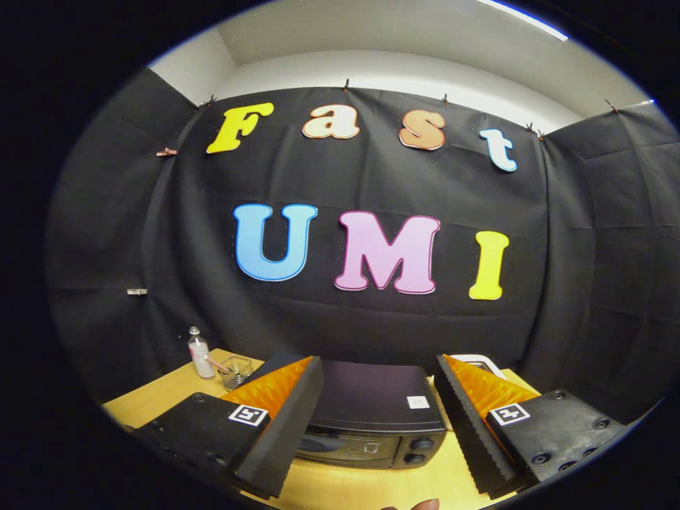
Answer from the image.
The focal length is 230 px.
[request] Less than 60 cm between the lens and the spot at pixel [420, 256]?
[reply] no
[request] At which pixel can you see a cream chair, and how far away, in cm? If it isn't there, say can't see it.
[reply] can't see it
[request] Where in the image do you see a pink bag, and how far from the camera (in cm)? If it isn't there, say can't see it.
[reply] can't see it
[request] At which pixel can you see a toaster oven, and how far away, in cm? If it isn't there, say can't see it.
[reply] [371, 411], 26.7 cm
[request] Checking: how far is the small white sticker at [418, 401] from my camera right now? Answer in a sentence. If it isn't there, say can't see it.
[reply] It's roughly 28.2 cm from the lens.
